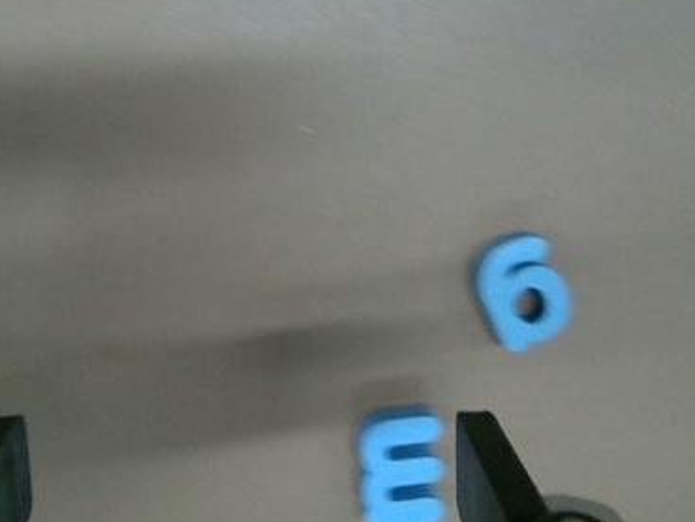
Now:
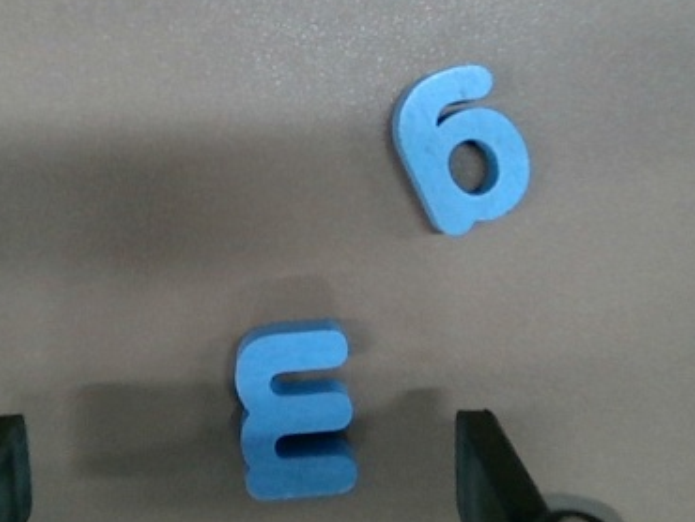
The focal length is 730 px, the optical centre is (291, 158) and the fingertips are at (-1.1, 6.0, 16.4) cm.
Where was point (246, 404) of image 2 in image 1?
[366, 466]
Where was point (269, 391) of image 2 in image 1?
[383, 458]
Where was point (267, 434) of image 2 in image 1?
[380, 486]
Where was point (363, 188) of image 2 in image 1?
[451, 314]
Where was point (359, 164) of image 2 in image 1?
[448, 296]
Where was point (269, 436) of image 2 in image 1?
[382, 488]
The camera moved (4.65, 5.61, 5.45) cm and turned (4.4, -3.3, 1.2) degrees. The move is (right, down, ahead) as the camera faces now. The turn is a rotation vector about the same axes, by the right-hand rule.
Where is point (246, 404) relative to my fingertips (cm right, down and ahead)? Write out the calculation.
Match in image 1: (366, 466)
Lens distortion: small
Corrected for the turn = (366, 466) rotated by (-4.4, 3.3, -1.2) degrees = (420, 535)
Parallax in x = 420 - 246 = 174 px
Pixels from centre = 420 - 291 = 129 px
Depth = (focal length * move right - pixels from centre * move ahead) / parallax = (730 * 4.65 - 129 * 5.45) / 174 = (3394.5 - 703.05) / 174 = 2691.45 / 174 = 15.5 cm
Right of the camera = (x - centre x) * depth / focal length = (246 - 291) * 15.5 / 730 = -1.0 cm
Down from the camera = (y - centre y) * depth / focal length = (404 - 158) * 15.5 / 730 = 5.2 cm
Offset = (right, down, depth) - fingertips = (-1.0, 5.2, 15.5) - (-1.1, 6.0, 16.4) = (0.1, -0.8, -0.9) cm
Would the fingertips close on that exact spot? yes
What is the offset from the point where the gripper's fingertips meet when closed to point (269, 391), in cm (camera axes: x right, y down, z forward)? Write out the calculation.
Match in image 1: (383, 458)
Lens distortion: small
Corrected for the turn = (383, 458) rotated by (-4.4, 3.3, -1.2) degrees = (437, 526)
Parallax in x = 437 - 269 = 168 px
Pixels from centre = 437 - 291 = 146 px
Depth = (focal length * move right - pixels from centre * move ahead) / parallax = (730 * 4.65 - 146 * 5.45) / 168 = (3394.5 - 795.7) / 168 = 2598.8 / 168 = 15.5 cm
Right of the camera = (x - centre x) * depth / focal length = (269 - 291) * 15.5 / 730 = -0.5 cm
Down from the camera = (y - centre y) * depth / focal length = (391 - 158) * 15.5 / 730 = 4.9 cm
Offset = (right, down, depth) - fingertips = (-0.5, 4.9, 15.5) - (-1.1, 6.0, 16.4) = (0.6, -1.1, -0.9) cm
Would the fingertips close on that exact spot? maybe
